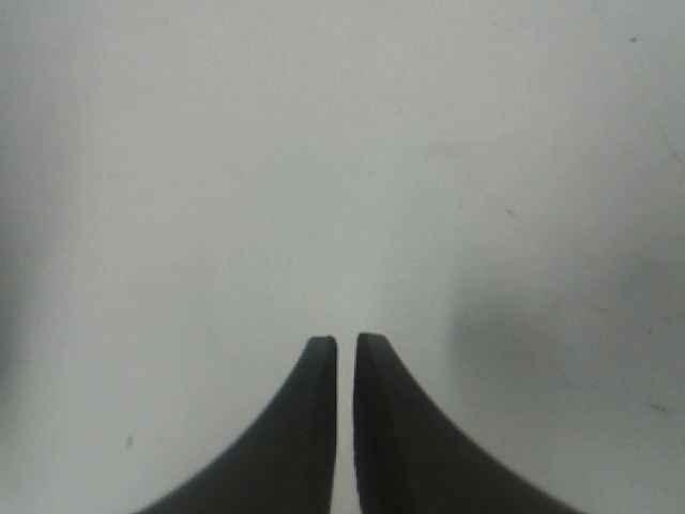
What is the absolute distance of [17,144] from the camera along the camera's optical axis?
271mm

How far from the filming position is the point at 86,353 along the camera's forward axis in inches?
9.68

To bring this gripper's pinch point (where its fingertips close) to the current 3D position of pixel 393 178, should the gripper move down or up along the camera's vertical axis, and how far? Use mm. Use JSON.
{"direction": "up", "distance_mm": 55}

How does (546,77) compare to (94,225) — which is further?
(94,225)

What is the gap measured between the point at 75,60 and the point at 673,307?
0.28 metres

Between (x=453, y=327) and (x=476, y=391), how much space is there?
0.02 m

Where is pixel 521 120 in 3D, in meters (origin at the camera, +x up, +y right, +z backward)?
(0.044, 0.068, -0.204)

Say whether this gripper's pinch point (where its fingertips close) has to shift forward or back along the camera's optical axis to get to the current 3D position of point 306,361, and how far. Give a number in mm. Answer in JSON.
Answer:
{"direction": "back", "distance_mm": 18}

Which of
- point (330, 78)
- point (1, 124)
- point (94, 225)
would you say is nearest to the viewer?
point (330, 78)

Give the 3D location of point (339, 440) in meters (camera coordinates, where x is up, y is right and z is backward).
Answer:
(-0.079, -0.001, -0.209)

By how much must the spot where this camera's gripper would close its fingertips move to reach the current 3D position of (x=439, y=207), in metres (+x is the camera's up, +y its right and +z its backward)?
(0.043, 0.038, -0.088)

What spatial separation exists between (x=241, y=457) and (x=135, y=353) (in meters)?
0.19

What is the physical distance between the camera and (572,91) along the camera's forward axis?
0.657 ft

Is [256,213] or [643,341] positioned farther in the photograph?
[256,213]

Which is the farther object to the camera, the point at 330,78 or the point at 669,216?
the point at 330,78

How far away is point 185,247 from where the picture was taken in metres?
0.24

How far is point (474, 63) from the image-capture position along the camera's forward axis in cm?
21.2

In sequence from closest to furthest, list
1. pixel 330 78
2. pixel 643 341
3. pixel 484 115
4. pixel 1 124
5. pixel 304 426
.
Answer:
pixel 304 426 < pixel 643 341 < pixel 484 115 < pixel 330 78 < pixel 1 124

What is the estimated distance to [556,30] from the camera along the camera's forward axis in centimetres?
20.5

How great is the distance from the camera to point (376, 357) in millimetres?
104

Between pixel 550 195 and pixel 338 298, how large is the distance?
0.294ft

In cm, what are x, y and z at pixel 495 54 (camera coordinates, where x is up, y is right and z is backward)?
(7.1, 6.0, -21.0)

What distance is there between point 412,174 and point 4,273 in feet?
0.67

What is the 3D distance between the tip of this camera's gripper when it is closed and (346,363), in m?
0.09

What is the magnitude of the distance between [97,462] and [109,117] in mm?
158

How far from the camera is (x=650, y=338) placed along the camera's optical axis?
184 mm

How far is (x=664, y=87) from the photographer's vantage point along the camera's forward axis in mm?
192
